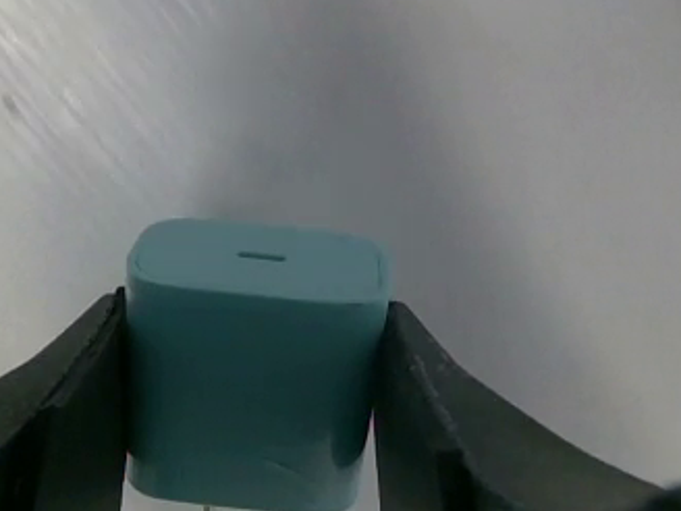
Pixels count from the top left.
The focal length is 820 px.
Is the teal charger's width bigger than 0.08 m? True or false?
false

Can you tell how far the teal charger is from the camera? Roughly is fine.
about 0.12 m

